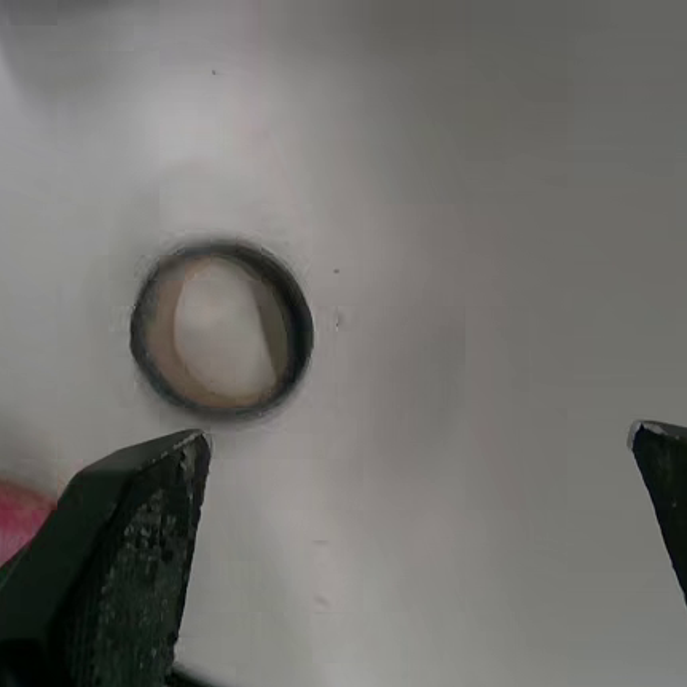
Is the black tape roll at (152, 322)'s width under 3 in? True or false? True.
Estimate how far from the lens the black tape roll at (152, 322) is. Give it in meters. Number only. 0.152
